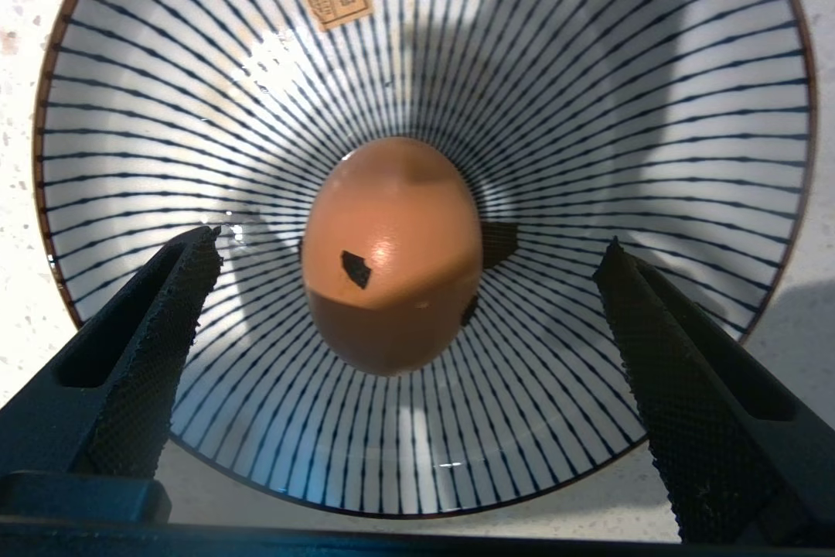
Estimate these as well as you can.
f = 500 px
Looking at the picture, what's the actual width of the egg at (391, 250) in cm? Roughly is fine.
4 cm
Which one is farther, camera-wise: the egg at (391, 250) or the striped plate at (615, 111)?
the striped plate
